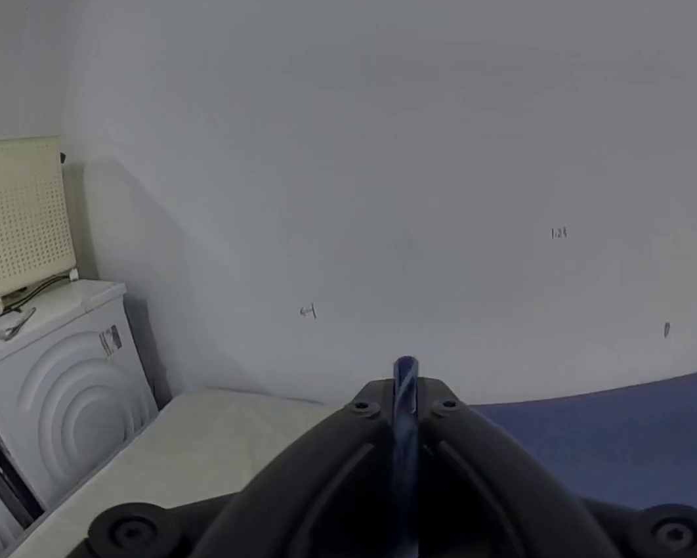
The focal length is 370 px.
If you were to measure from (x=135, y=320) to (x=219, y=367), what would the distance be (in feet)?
1.28

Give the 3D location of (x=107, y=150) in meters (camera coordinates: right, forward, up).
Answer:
(-0.855, 1.087, 0.405)

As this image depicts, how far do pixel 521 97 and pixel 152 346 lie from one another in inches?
55.74

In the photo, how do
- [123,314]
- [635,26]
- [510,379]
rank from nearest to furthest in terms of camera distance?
[635,26] → [510,379] → [123,314]

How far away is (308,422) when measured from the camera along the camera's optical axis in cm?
94.1

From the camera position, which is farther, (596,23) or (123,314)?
(123,314)

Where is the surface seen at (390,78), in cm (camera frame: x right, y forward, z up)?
(9.0, 77.1, 46.0)

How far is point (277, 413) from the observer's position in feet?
3.22

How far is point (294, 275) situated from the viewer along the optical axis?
3.287 feet

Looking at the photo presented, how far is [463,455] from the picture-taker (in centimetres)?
7.5

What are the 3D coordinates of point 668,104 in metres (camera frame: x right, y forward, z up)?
(0.751, 0.589, 0.387)

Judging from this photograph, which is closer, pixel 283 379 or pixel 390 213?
pixel 390 213

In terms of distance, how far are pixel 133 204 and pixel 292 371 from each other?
2.440 ft

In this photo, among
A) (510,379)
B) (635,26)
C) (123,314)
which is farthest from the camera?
(123,314)

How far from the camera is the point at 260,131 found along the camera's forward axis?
0.90 metres

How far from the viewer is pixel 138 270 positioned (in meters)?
1.19

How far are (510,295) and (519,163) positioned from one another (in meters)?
0.32

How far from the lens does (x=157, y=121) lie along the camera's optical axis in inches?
39.05

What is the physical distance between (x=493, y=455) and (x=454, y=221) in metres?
0.81

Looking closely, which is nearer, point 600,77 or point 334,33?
point 600,77

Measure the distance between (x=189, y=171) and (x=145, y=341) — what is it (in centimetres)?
67.8

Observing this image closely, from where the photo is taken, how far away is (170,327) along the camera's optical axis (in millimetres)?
1215

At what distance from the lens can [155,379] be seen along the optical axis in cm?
133.1
